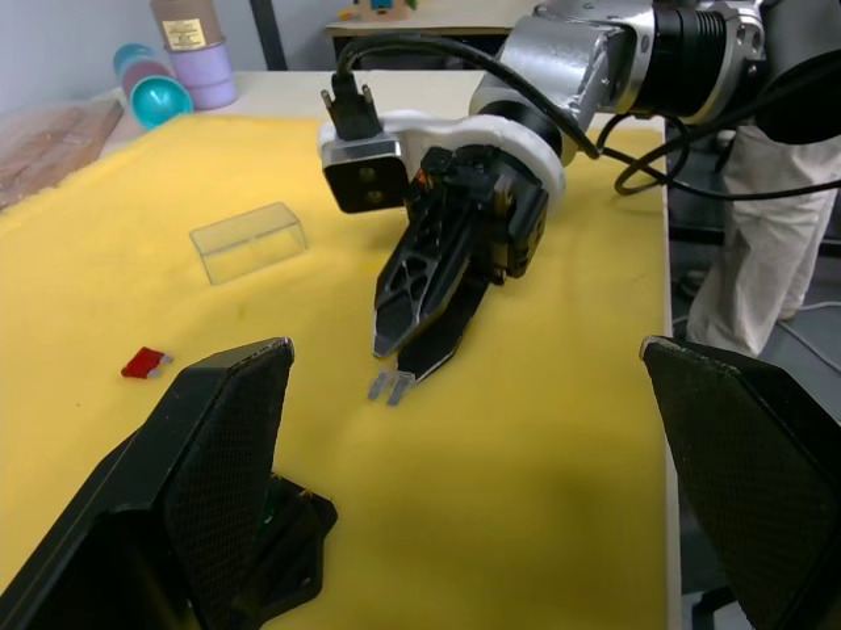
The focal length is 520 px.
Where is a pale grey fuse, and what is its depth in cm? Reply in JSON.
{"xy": [390, 387], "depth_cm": 23.5}
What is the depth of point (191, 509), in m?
0.06
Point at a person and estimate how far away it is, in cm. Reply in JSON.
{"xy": [769, 236], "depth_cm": 94.8}
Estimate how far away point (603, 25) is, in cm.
25.3
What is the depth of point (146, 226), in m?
0.39
